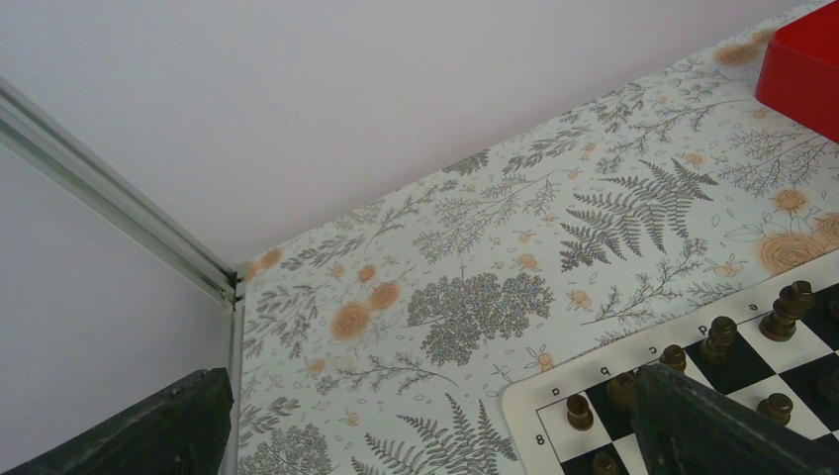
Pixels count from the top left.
| distance from camera to the board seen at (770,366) | 27.2 centimetres. |
| the board lateral offset from jaws | 22.1 centimetres right. |
